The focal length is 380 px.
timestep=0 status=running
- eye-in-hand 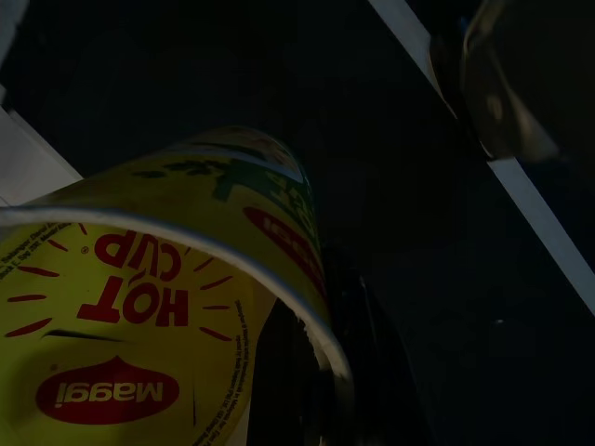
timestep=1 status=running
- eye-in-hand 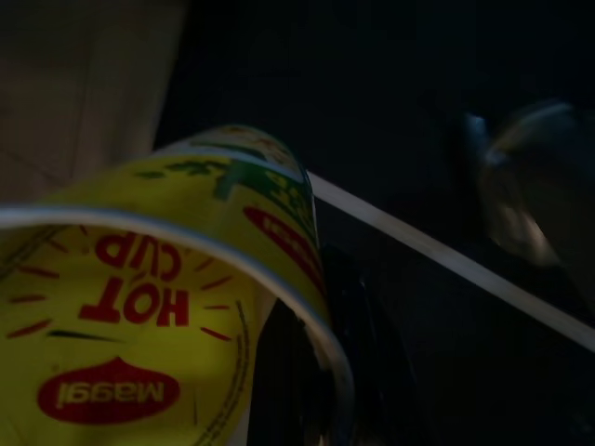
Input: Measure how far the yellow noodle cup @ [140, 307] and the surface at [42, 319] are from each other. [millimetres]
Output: Approximately 24 mm.
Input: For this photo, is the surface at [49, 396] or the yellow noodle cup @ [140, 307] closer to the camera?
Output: The surface at [49, 396].
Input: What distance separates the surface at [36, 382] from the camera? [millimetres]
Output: Approximately 87 mm.
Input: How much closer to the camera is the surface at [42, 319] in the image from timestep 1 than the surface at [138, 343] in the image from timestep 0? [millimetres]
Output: 24 mm.
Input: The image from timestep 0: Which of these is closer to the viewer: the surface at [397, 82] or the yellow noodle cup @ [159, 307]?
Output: The yellow noodle cup @ [159, 307].
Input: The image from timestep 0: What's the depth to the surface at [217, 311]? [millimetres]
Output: Approximately 127 mm.
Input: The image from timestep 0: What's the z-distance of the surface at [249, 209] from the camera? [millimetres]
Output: Approximately 71 mm.
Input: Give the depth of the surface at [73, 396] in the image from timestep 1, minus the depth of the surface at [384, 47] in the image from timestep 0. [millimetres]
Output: -397 mm.
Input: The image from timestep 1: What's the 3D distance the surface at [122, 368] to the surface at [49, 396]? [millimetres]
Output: Approximately 16 mm.
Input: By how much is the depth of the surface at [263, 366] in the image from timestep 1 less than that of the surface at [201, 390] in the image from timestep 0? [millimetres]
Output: 50 mm.
